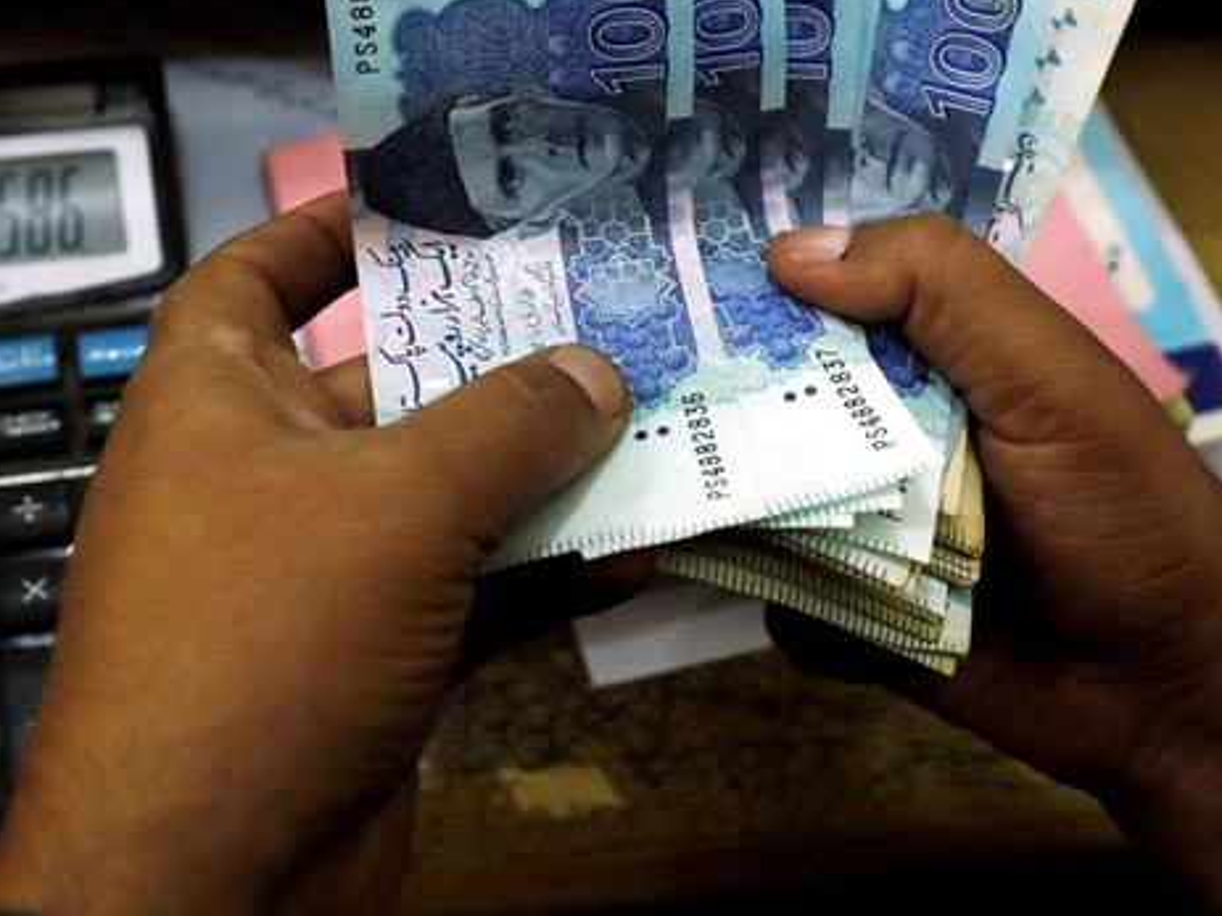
- Give the depth of the calculator button near (19, 700) relative to the camera.
- approx. 43.9 cm
- Report the depth value at the pink paper near (302, 188).
- approx. 52.3 cm
- How distant is the pink paper near (302, 188) from the calculator button near (19, 700)?
- approx. 13.7 cm
